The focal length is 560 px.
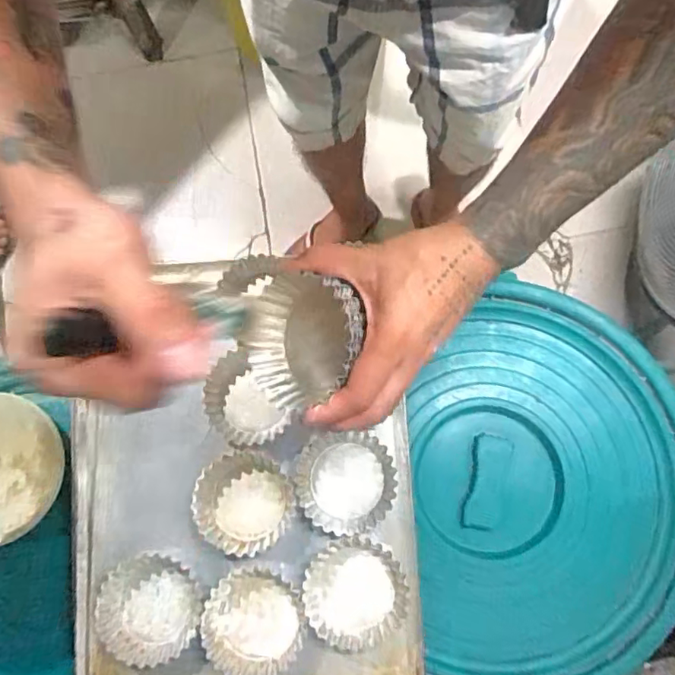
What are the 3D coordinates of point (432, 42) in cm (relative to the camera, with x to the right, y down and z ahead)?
(10.1, -31.3, 59.0)

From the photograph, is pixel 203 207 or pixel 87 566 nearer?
pixel 87 566

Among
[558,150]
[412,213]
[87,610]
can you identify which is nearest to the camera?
[558,150]

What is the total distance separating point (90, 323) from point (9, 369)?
0.500 m

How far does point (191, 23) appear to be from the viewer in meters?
1.390

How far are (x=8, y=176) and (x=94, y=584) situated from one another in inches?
17.26

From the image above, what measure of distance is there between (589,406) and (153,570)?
1.587ft

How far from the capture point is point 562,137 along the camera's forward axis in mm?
315

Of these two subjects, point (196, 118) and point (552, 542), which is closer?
point (552, 542)

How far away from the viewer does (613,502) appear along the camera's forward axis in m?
0.580

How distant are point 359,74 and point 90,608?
69.1 centimetres

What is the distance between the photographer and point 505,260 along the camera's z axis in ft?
1.167

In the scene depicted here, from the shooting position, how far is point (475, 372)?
2.028 feet

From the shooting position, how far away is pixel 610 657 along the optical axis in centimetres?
54.4

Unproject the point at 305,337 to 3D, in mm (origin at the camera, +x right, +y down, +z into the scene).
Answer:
(-24, 0, 415)

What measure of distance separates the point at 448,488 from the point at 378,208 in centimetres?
74.8

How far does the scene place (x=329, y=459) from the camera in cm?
57.9

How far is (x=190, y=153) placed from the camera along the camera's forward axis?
1.454 meters

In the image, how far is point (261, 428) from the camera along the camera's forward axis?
583mm

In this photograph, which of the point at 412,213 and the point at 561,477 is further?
the point at 412,213

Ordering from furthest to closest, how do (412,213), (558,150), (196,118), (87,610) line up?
(196,118) → (412,213) → (87,610) → (558,150)

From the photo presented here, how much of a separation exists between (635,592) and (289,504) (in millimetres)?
355

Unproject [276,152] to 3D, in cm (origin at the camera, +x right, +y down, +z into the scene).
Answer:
(-13.4, -40.4, 121.5)
